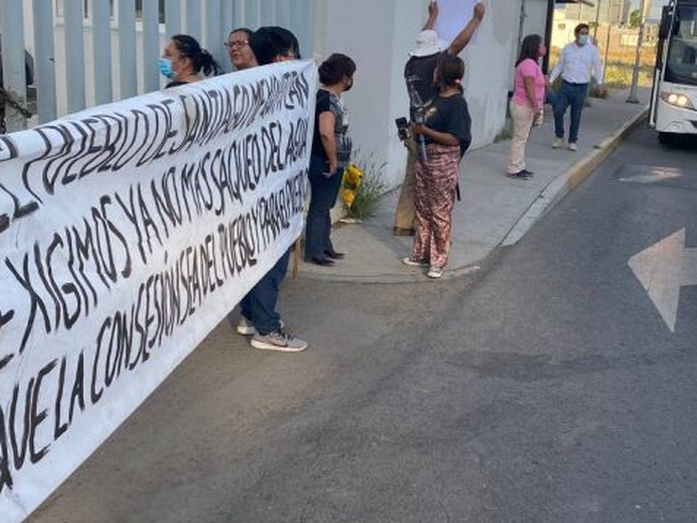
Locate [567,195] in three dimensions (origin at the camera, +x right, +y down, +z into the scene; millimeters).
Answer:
(2771, -836, 12116)

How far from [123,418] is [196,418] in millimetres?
1211

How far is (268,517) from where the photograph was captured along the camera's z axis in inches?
157

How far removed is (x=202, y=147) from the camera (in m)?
4.81

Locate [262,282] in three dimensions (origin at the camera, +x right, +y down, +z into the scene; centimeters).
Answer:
(-51, 12, 590)

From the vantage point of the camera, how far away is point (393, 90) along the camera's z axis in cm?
1044

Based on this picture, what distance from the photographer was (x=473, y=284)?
25.0 ft

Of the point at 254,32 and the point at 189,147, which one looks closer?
the point at 189,147

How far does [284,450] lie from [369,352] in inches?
58.8

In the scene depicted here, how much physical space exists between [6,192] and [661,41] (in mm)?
16950

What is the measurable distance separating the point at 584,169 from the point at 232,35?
842 cm

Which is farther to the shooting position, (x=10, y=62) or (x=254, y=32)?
(x=254, y=32)

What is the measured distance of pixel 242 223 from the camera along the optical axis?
212 inches

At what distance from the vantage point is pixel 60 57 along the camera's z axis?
1121cm

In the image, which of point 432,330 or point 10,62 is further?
point 432,330

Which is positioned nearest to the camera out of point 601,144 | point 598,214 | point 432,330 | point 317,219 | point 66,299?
point 66,299

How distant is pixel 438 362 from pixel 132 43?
8.85ft

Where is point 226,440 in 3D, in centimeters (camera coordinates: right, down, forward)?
(-58, 86, 472)

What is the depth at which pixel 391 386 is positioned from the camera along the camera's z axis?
545 cm

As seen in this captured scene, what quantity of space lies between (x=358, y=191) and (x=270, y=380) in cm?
393

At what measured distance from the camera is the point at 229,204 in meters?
5.19

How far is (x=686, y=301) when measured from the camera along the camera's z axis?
7.32 meters

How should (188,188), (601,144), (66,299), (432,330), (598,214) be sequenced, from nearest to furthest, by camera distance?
(66,299) < (188,188) < (432,330) < (598,214) < (601,144)
